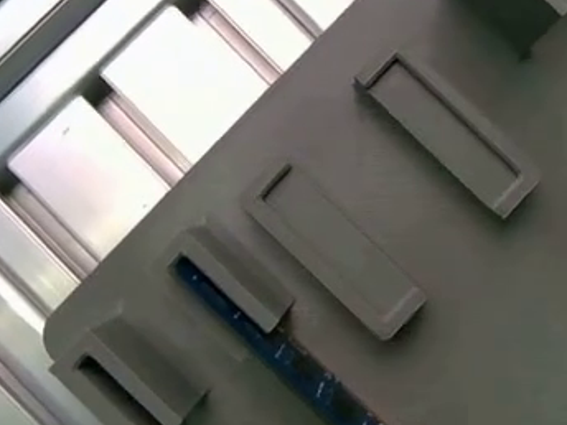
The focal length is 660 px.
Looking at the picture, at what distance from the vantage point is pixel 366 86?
18.2cm

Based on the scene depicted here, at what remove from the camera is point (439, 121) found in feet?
0.59

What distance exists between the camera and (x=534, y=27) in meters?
0.17

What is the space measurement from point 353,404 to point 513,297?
0.185ft

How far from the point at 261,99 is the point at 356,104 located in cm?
2.8

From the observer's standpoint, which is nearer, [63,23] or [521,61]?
[521,61]

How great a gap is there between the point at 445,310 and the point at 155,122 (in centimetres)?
10.4

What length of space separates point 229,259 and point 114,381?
1.75 inches

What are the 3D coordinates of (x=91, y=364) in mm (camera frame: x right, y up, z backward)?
(-50, -40, -181)

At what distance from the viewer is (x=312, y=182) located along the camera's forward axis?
186mm

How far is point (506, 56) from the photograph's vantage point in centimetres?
18.7

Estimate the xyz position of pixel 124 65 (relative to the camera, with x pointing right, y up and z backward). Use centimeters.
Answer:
(-4.8, 4.5, -20.6)

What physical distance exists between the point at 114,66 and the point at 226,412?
0.361 ft

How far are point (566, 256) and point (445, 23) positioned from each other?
78 millimetres

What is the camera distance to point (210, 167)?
7.75 inches

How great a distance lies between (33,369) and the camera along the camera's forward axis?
20.8 centimetres

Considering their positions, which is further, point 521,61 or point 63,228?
point 63,228

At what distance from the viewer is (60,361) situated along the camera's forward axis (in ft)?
0.58

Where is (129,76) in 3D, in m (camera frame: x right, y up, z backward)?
(-0.047, 0.042, -0.205)

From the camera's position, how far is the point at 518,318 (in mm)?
187

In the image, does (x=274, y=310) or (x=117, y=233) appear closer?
(x=274, y=310)
